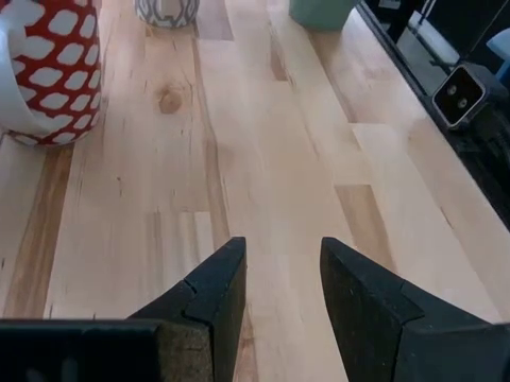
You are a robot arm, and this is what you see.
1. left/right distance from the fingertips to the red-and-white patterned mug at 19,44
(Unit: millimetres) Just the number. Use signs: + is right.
-123
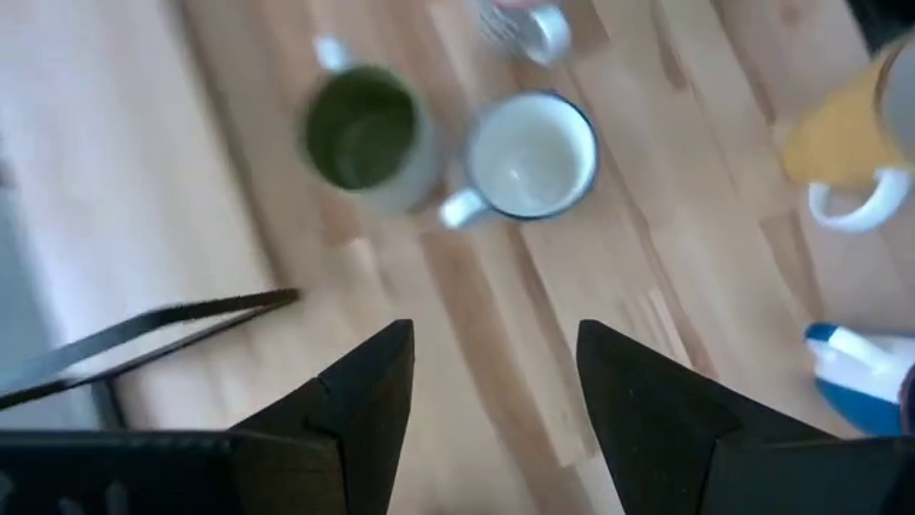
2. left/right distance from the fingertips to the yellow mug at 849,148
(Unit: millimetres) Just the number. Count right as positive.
243
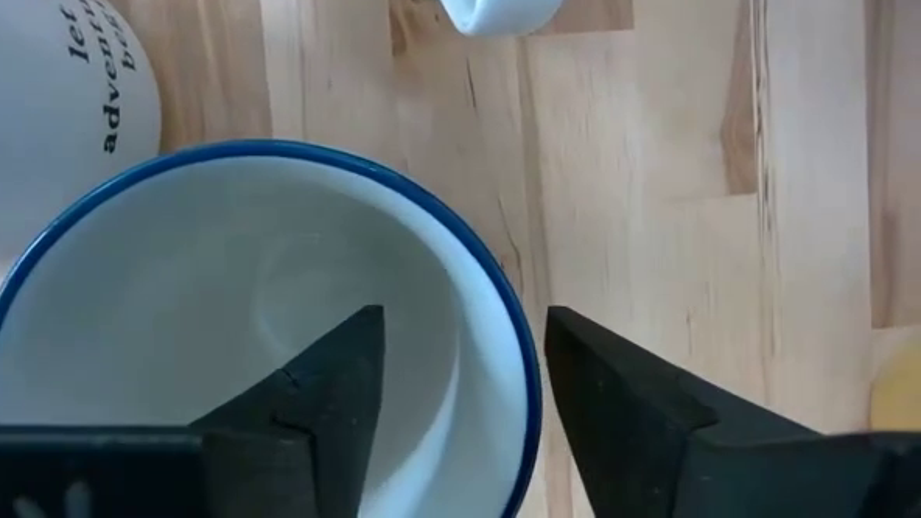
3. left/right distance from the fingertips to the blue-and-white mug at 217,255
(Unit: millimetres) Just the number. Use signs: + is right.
-62
